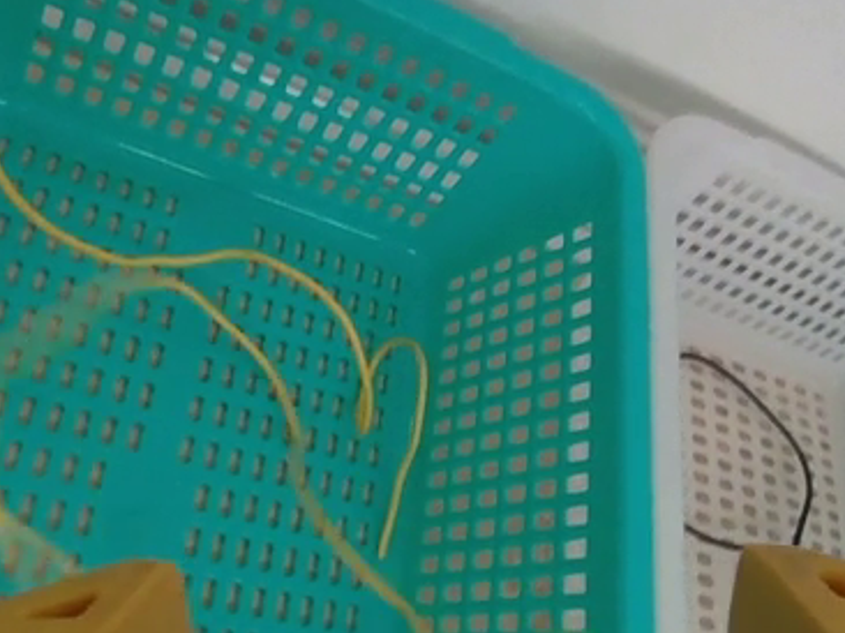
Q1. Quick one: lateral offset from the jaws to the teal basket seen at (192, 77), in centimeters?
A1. Left: 9.4 centimeters

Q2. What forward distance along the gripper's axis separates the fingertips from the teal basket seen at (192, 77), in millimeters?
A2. Around 252 millimeters

